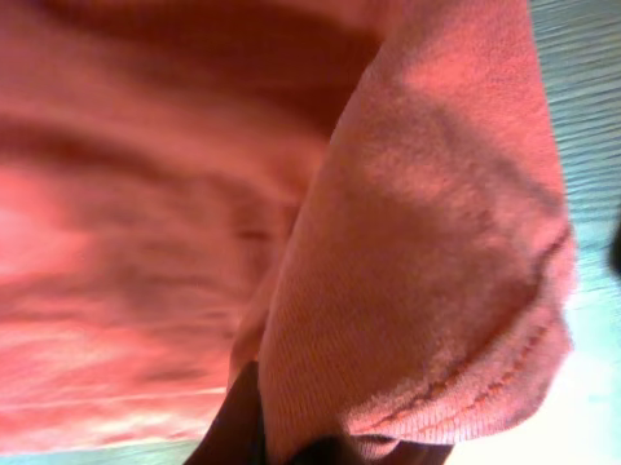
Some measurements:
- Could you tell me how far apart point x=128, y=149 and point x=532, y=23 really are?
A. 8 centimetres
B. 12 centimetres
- B.
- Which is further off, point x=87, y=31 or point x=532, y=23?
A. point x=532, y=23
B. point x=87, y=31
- A.
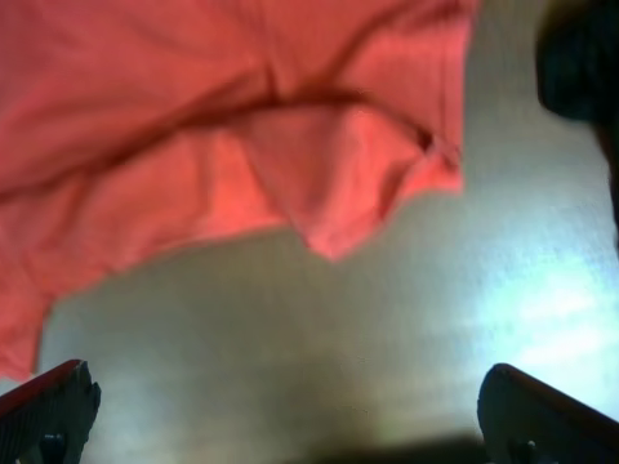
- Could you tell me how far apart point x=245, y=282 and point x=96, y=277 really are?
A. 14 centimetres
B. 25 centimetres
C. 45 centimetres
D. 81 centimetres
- A.
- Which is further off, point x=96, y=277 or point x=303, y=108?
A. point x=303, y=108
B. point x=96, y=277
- B.
